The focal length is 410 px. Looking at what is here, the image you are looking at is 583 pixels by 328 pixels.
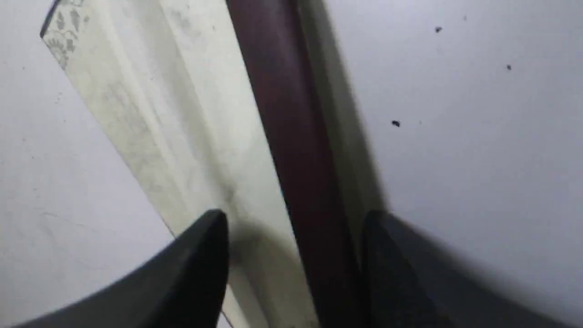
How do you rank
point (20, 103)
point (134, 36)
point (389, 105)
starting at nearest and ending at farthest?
point (389, 105), point (134, 36), point (20, 103)

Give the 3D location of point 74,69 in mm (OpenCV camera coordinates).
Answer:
(-111, -35, 209)

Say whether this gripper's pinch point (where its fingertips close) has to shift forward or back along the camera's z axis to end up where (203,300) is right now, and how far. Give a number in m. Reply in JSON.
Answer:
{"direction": "back", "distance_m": 0.027}

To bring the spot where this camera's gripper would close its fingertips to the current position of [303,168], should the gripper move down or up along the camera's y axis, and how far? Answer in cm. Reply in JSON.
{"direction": "up", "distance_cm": 2.2}

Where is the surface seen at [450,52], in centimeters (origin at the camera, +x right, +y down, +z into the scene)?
(3.8, -2.2, 10.3)

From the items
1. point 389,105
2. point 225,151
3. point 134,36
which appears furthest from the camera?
point 134,36

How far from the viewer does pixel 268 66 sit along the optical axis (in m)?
0.105

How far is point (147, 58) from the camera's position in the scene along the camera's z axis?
0.173 meters

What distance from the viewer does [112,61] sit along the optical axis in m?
0.189

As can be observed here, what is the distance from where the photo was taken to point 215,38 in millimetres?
147

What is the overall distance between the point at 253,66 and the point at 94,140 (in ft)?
0.454

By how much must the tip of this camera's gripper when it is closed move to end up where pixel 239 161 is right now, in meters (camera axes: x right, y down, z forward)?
(-0.021, -0.022, 0.028)

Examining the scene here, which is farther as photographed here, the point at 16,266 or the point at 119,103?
the point at 16,266

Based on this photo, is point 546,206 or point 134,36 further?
point 134,36

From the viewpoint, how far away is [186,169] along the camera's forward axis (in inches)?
6.60

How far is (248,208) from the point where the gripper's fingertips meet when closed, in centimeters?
3.4

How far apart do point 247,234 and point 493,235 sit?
0.084 meters

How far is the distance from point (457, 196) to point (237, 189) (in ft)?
0.253

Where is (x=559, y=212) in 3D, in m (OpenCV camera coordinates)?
(0.059, 0.016, 0.094)

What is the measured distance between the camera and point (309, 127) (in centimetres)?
10.4

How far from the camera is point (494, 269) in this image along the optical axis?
0.340 feet

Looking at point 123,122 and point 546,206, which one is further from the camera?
point 123,122

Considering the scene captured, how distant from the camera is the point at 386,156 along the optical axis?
0.384 feet

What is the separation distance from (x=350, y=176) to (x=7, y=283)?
31.6cm

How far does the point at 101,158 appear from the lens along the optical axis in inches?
8.20

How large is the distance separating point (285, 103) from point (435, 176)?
0.044 meters

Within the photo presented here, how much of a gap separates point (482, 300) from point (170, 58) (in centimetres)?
13.8
